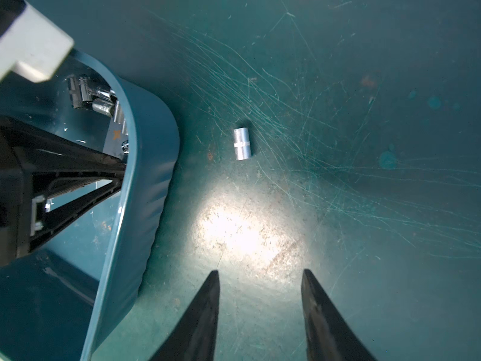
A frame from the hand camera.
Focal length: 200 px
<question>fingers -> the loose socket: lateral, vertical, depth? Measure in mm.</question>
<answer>Move 11 mm to the left, 34 mm up and 87 mm forward.</answer>
